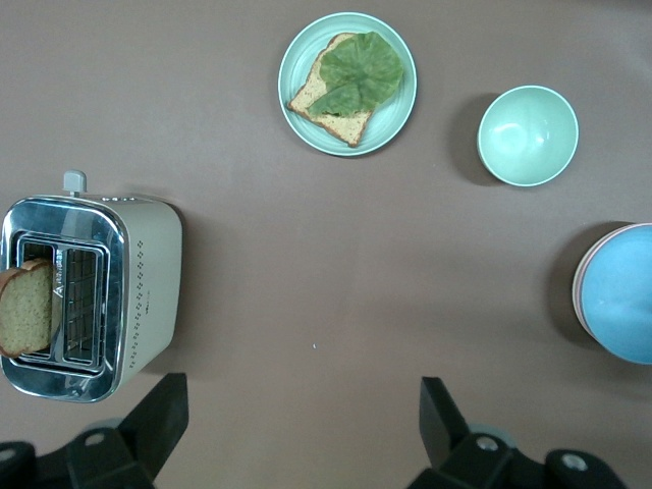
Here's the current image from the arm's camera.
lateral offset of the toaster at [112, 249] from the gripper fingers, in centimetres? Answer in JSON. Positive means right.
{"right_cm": -24.1}
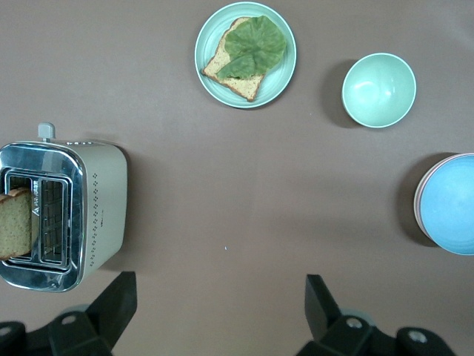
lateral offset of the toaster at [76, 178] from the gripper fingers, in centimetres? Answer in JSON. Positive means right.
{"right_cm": -24.7}
